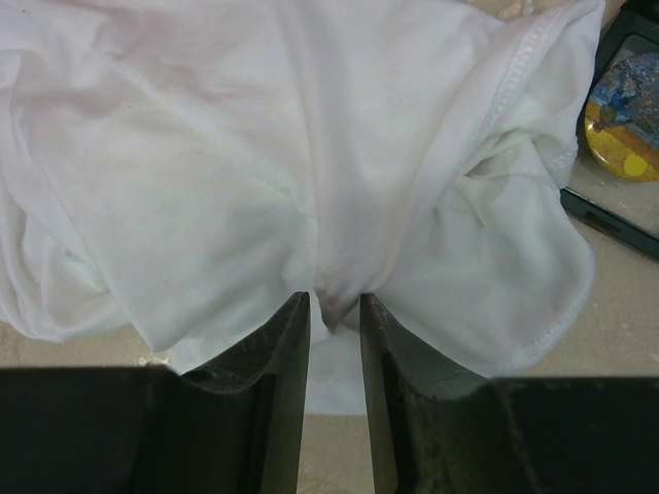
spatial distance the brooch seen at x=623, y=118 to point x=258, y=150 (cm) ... 13
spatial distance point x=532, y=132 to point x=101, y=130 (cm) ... 15
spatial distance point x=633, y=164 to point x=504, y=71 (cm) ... 6
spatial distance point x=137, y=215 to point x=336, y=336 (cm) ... 9
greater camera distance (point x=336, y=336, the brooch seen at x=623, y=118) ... point x=336, y=336
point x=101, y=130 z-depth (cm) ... 14
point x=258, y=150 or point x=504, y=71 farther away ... point x=258, y=150
